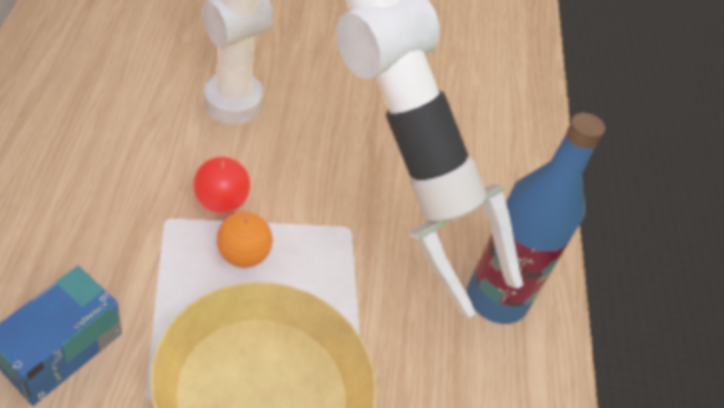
Q1. Camera-to-spot at (226, 370) range?
A1. 904 millimeters

Q2. How far from the camera would you say the spot at (315, 303) is?
A2. 937 millimeters

Q3. Distance of the pan located at (260, 397) from the lens?
A3. 891 millimeters

Q4. Can you tell if the box located at (54, 335) is more than 2000 millimeters away from the camera?
A4. No

Q5. Measure how far the box located at (54, 335) and the spot at (315, 303) are from each other.
A5. 293 millimeters

Q6. Is it the spot at (244, 367) or the spot at (275, 17) that's closer to the camera?
A6. The spot at (244, 367)

Q7. Could you estimate how far the bottle located at (537, 226) is from the camera?
A7. 868 millimeters

